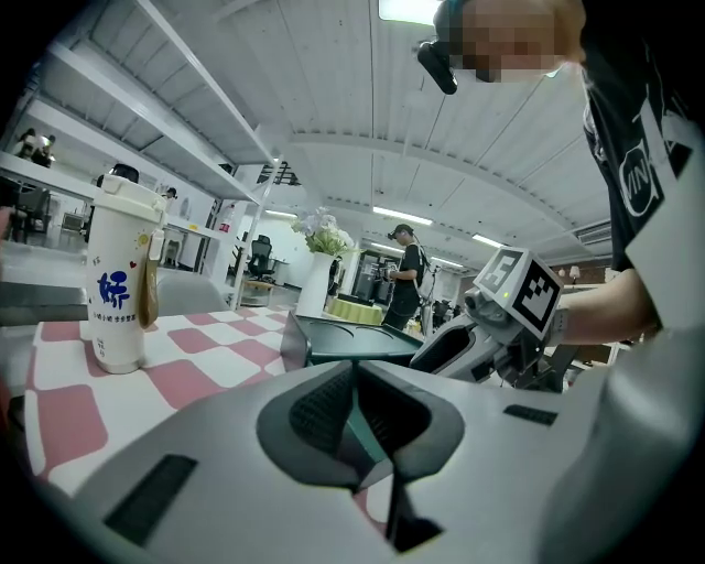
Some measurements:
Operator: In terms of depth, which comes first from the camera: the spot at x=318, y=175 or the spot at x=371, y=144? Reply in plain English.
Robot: The spot at x=371, y=144 is closer to the camera.
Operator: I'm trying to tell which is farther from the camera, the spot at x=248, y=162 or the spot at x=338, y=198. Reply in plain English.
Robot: The more distant is the spot at x=338, y=198.
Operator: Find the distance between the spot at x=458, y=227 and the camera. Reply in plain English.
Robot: Roughly 3.57 m from the viewpoint.
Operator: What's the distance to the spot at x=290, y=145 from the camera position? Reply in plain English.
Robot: Estimated at 2.07 m.
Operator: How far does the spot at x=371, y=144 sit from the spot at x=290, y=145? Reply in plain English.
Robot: Approximately 1.26 m.
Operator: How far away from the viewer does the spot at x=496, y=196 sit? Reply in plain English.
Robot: It's roughly 2.08 m from the lens.
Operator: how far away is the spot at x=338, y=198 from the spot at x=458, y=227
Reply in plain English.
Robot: About 3.06 m, straight-line.
